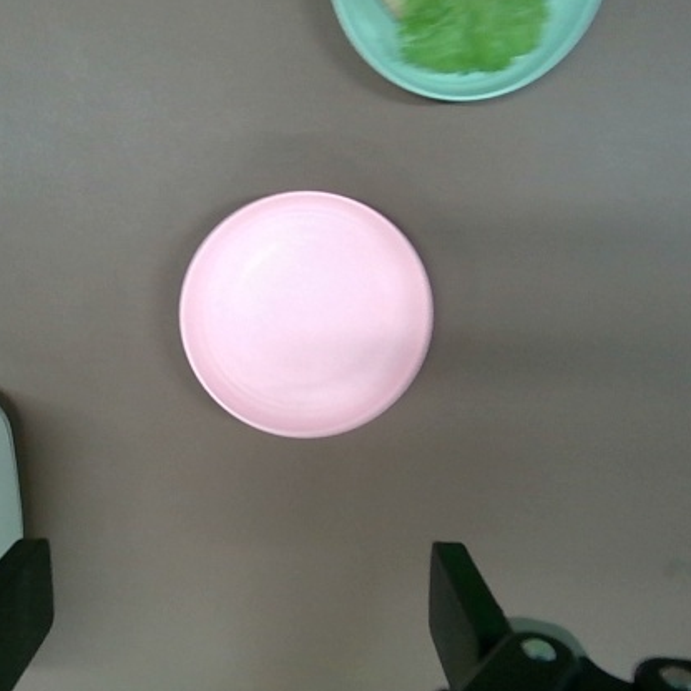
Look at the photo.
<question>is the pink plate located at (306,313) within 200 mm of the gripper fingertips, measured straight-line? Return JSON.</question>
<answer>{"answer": false}</answer>
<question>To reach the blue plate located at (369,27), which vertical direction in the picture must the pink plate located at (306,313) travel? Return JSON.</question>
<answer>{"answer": "up"}</answer>
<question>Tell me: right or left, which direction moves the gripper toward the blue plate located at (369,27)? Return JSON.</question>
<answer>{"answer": "right"}</answer>
